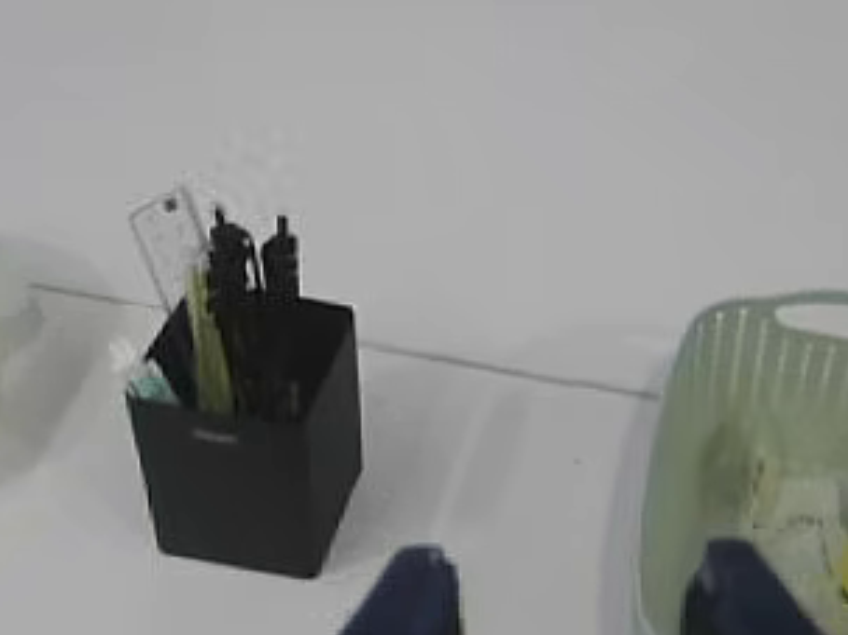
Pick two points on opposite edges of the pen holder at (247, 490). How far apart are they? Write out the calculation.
Real size: about 9.8 cm
Edge pixels: (135, 439), (359, 439)
Size in the image = 359 - 135 = 224 px
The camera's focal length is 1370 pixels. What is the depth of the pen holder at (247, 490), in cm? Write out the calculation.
Depth = focal length * real size / size in the image = 1370 * 9.8 / 224 = 59.9 cm
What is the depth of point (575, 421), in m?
0.686
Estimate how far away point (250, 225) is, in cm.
78.9
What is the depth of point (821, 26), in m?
0.979
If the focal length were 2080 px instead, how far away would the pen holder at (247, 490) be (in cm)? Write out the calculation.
Depth = focal length * real size / size in the image = 2080 * 9.8 / 224 = 91.0 cm
